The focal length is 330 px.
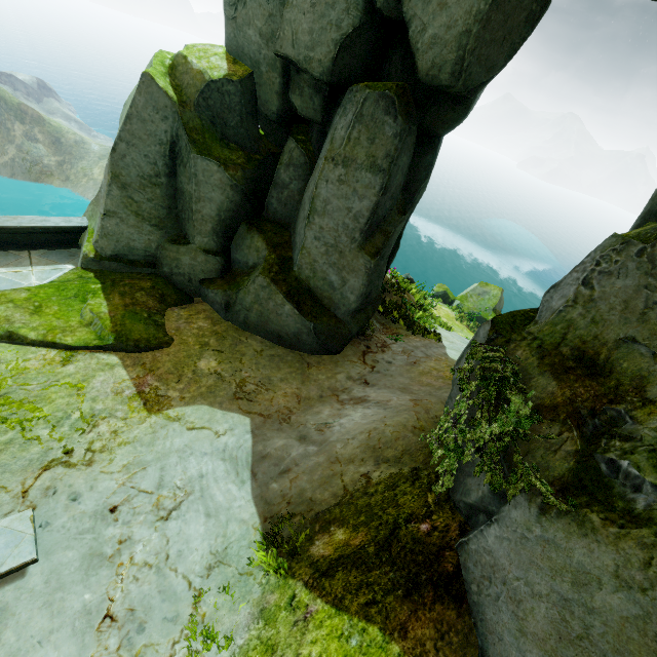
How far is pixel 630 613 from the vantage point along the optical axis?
2.86m

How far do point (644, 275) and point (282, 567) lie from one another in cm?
648

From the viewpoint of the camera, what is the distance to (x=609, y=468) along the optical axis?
138 inches

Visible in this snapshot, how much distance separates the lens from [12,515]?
5035 millimetres

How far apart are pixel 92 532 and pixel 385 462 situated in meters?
4.89

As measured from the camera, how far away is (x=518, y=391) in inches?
172

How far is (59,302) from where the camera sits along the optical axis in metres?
8.48

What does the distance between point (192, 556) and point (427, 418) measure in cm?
476

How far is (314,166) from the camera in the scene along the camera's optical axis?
9.64 meters

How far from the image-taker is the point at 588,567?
10.3 feet

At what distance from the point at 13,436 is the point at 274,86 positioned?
10.3 m

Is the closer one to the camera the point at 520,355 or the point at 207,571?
the point at 520,355

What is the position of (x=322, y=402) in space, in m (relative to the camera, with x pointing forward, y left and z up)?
(8.23, 0.14, -1.86)

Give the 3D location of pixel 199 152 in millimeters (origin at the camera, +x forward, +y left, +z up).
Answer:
(8922, 3499, 4782)

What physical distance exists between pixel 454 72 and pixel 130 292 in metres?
9.51

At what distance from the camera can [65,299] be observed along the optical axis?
28.4 ft

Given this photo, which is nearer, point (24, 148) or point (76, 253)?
point (76, 253)

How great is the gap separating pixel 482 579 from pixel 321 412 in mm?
4510

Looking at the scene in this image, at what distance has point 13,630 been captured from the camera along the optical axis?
430cm

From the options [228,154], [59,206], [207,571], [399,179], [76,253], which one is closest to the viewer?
[207,571]

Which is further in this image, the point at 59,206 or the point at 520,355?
the point at 59,206

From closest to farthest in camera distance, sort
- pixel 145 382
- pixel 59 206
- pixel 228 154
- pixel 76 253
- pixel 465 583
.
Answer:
1. pixel 465 583
2. pixel 145 382
3. pixel 228 154
4. pixel 76 253
5. pixel 59 206

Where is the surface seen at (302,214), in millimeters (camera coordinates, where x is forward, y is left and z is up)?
(9523, 759, 3318)
